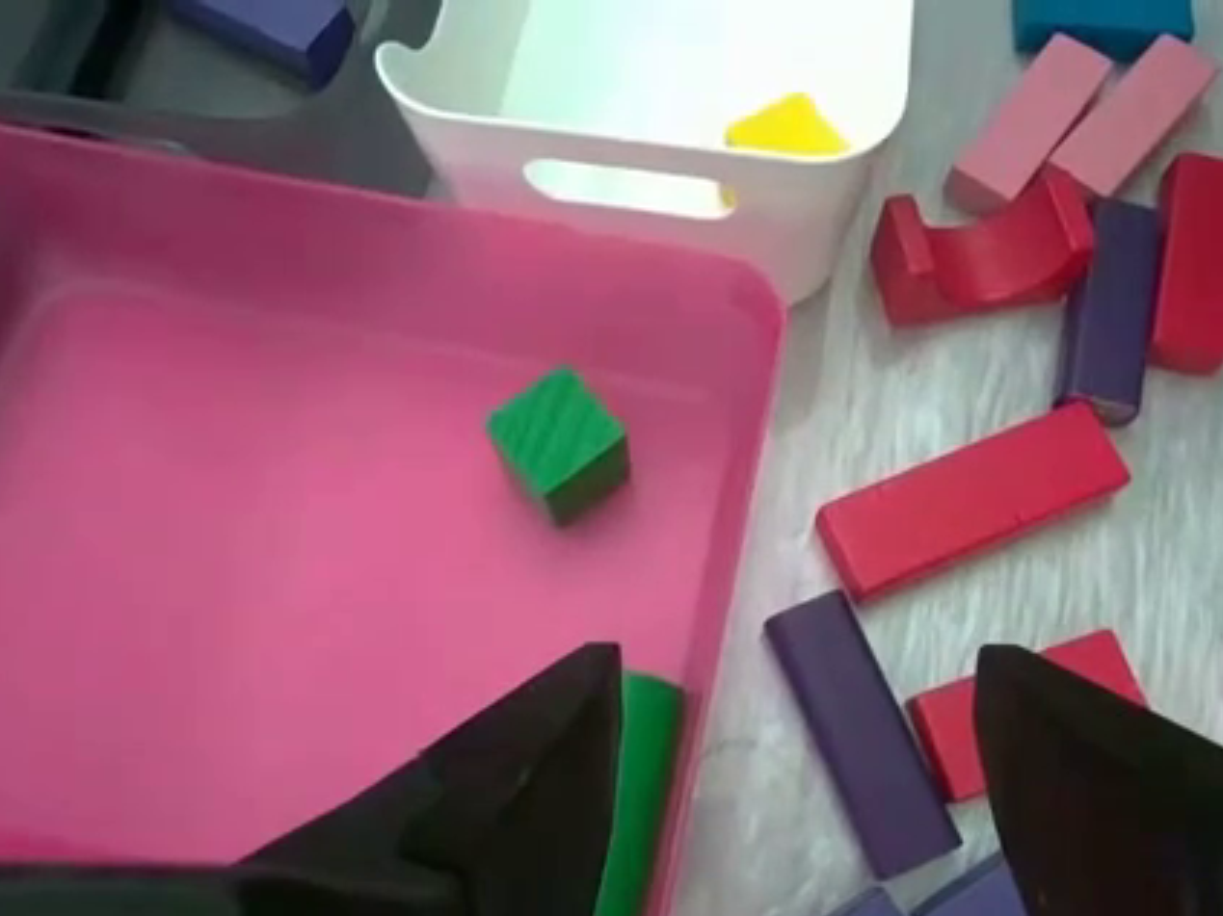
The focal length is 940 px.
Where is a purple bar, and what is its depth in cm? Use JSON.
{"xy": [839, 692], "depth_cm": 25.6}
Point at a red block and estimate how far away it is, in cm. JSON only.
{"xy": [1001, 486], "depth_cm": 27.5}
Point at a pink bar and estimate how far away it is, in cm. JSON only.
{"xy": [1053, 96], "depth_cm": 32.2}
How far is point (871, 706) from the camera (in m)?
0.25
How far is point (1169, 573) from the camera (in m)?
0.28
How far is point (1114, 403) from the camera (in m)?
0.28
